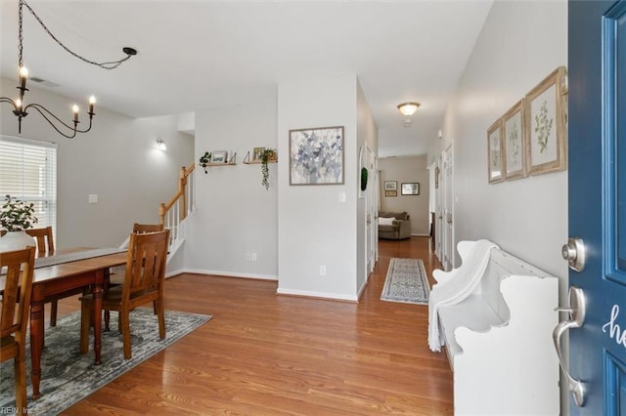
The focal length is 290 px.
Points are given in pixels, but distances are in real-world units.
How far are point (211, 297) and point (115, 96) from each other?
3061 millimetres

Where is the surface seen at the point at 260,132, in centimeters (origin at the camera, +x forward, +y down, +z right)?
(432, -113, -78)

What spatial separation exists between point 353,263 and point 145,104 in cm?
387

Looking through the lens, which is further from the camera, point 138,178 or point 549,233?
point 138,178

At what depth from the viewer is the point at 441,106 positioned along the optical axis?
4.54 m

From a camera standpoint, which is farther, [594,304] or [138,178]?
[138,178]

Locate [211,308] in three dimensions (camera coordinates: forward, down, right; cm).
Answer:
(314, 109, -110)

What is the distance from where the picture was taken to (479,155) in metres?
2.61

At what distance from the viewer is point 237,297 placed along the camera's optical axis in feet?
11.5

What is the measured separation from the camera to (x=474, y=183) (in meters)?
2.75

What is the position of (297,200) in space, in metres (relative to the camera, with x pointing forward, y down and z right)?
(3.56, -0.09, -0.19)

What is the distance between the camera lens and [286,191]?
11.8 ft

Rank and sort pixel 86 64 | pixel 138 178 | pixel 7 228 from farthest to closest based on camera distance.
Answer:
pixel 138 178, pixel 86 64, pixel 7 228

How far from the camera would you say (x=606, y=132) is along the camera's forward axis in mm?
610

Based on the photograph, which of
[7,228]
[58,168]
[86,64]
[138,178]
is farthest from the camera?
[138,178]

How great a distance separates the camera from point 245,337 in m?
2.45

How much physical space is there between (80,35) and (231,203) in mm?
2537

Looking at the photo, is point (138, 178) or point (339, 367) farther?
point (138, 178)

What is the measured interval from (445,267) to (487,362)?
349 centimetres

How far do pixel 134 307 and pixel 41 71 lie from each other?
304 cm

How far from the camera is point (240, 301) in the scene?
11.0 feet

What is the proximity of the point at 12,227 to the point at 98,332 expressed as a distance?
931 mm

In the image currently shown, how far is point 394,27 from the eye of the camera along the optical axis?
2.44 meters
